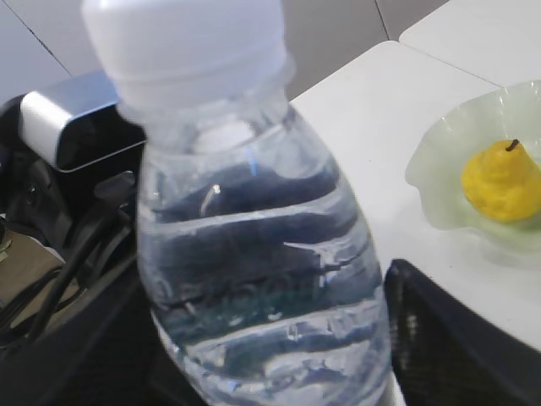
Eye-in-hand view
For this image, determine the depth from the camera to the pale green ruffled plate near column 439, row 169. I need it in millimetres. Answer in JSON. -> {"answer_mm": 454}
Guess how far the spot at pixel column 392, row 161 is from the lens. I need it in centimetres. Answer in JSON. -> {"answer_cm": 55.0}
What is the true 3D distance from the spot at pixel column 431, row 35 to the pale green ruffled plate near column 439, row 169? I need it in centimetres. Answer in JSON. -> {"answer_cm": 36.6}
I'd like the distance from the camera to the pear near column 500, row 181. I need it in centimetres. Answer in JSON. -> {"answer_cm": 37.2}
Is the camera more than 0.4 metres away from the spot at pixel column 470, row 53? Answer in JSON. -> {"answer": true}
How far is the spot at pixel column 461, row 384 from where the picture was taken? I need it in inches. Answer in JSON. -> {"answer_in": 3.0}
